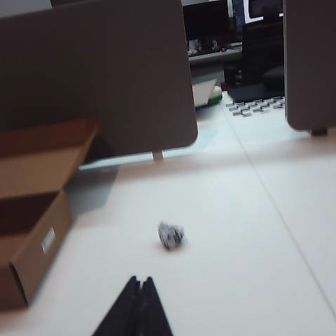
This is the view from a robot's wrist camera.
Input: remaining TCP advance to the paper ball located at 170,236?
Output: 25.4 cm
